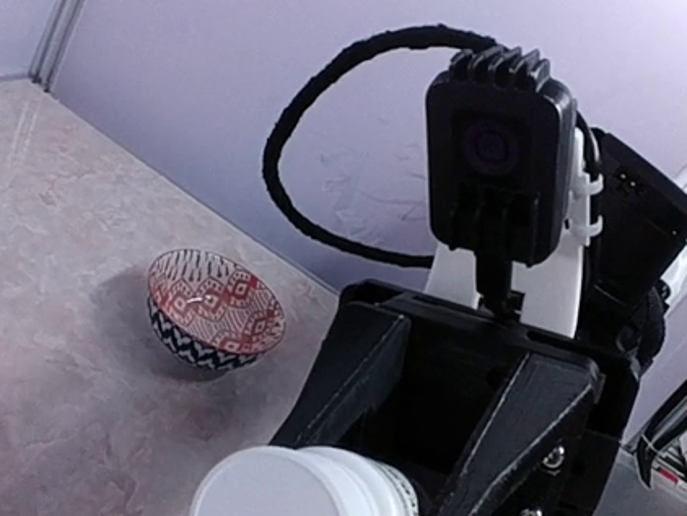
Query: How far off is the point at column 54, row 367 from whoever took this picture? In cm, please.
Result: 36.9 cm
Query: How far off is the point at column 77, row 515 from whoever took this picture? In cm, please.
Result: 29.0 cm
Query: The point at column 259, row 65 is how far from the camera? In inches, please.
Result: 27.0 in
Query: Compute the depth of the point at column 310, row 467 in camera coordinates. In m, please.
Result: 0.085 m
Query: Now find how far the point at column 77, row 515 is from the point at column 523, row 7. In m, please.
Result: 0.631 m
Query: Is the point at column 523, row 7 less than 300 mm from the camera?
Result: No
